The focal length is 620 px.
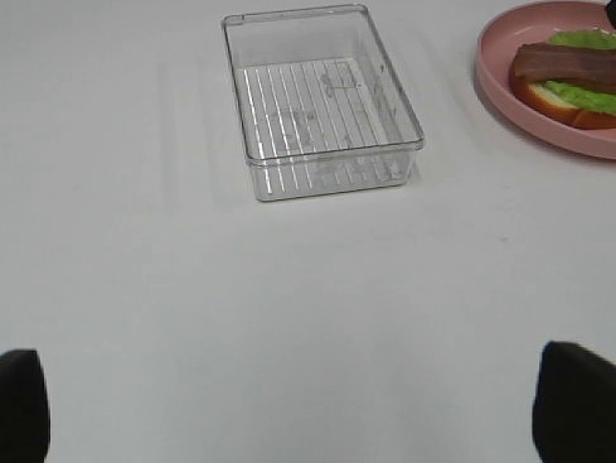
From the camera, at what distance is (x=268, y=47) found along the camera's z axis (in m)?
0.58

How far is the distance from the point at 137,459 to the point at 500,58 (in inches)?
18.50

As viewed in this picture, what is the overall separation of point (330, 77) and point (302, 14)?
6.1cm

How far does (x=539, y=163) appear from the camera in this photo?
515 mm

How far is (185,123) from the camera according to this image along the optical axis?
0.53 meters

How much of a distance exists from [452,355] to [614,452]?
12.08 inches

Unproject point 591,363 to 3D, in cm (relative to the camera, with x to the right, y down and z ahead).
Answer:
(4.8, 2.2, 10.8)

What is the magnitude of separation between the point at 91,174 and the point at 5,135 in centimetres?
9.2

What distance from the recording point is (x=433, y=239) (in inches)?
18.10

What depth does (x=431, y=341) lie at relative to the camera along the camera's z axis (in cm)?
40.4

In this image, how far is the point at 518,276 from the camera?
44.0 centimetres

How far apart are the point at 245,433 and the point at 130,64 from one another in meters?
0.38

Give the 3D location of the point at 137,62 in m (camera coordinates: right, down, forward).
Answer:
(-0.162, -0.160, 0.587)

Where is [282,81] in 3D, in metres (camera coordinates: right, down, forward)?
(-0.023, -0.139, 0.576)

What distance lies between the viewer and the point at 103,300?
0.41 m

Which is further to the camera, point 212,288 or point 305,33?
point 305,33

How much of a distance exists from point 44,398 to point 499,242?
1.282ft

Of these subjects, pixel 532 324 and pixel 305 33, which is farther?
pixel 305 33

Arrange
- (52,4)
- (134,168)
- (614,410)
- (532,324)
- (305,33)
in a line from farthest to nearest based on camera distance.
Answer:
(52,4) → (305,33) → (134,168) → (532,324) → (614,410)

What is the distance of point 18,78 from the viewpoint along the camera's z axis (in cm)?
56.5

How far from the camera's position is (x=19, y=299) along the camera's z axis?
1.357 ft

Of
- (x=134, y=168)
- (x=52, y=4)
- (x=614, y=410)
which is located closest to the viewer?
(x=614, y=410)
